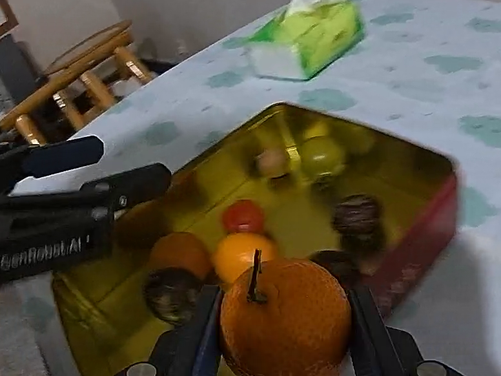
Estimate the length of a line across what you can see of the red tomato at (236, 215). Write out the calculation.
Physical size ≈ 2.9 cm
Edges: (222, 215), (264, 216)
Apparent size = √((264 - 222)² + (216 - 215)²) = 42 px
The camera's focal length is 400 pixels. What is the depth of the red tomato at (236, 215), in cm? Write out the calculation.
Depth = focal length × physical size / apparent size = 400 × 2.9 / 42 = 27.6 cm
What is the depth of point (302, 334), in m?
0.096
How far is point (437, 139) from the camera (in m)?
0.309
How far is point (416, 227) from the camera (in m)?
0.189
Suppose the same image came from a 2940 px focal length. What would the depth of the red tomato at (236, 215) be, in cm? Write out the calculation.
Depth = focal length × physical size / apparent size = 2940 × 2.9 / 42 = 203.0 cm
